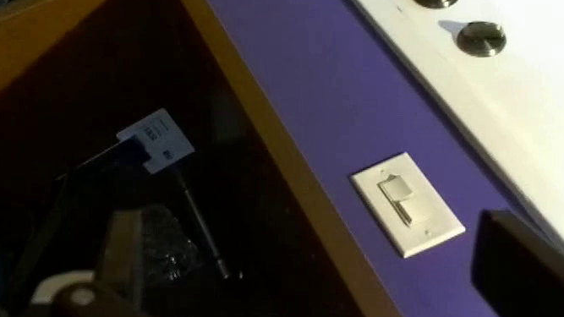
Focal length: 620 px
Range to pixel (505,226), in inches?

about 6.1 inches

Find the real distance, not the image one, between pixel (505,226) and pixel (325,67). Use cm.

about 72.2 centimeters

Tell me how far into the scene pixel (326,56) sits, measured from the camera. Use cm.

about 87.7 centimeters

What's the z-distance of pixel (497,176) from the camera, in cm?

about 76.0 centimeters

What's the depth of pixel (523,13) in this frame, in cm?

about 94.7 centimeters

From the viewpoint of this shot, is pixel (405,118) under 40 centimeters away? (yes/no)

no

